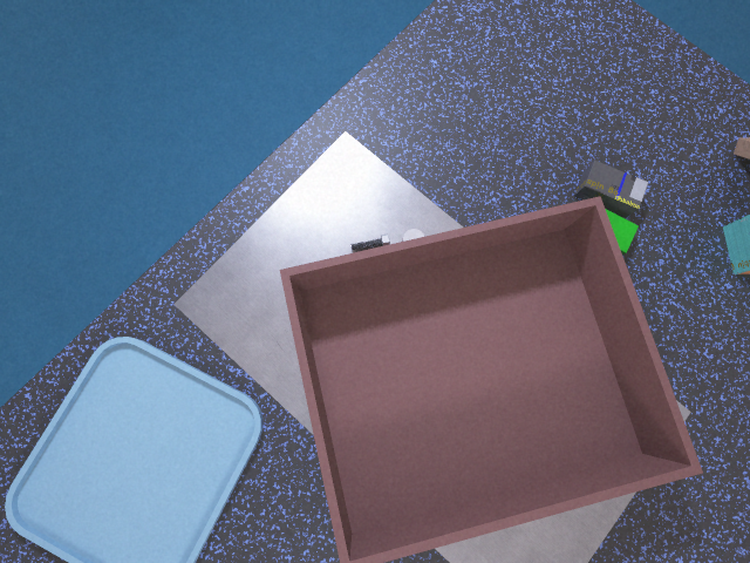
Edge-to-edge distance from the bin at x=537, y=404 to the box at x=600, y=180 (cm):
3.2 cm
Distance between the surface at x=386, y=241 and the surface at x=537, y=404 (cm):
22.0 cm
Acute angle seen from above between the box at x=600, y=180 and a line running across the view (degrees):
25 degrees
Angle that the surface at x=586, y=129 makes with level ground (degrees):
0 degrees
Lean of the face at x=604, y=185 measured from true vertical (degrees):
89 degrees
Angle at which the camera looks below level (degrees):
77 degrees
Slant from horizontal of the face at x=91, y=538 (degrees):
0 degrees
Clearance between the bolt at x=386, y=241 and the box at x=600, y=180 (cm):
21.0 cm
